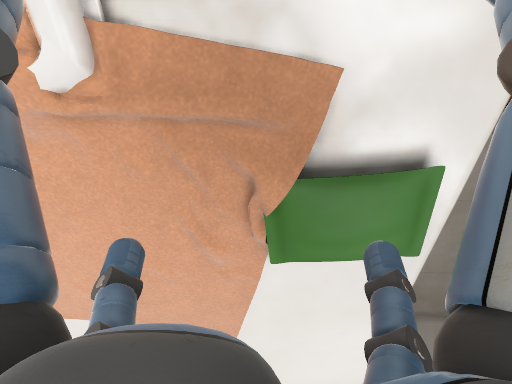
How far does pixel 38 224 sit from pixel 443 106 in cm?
32.2

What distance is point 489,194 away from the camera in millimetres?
62

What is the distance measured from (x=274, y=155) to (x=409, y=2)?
157mm

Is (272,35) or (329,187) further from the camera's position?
(329,187)

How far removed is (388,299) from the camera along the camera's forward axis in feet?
0.59

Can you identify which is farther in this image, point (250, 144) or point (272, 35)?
point (250, 144)

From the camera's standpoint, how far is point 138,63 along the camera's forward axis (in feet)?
0.92

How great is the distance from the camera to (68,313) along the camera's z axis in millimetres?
538

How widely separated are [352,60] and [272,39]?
6.5 cm

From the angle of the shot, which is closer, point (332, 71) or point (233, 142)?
point (332, 71)

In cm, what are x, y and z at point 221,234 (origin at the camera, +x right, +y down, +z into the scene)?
(-4.0, 4.9, 41.6)

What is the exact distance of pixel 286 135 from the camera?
32.5 cm

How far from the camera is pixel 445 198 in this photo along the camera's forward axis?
0.37 metres

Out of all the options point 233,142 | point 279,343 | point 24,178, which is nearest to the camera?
point 24,178

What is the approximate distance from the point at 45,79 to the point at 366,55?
242mm

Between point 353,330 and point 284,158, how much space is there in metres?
0.36

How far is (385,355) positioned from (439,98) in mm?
233

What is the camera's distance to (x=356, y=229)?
0.35 meters

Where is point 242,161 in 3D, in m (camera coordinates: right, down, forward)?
(-0.013, -0.028, 0.333)

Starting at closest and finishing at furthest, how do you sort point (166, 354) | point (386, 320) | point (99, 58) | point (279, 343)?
point (166, 354) < point (386, 320) < point (99, 58) < point (279, 343)

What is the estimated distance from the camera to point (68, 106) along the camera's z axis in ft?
0.91

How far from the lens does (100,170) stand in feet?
1.17

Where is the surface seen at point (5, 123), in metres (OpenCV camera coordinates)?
(-0.047, -0.013, 0.067)
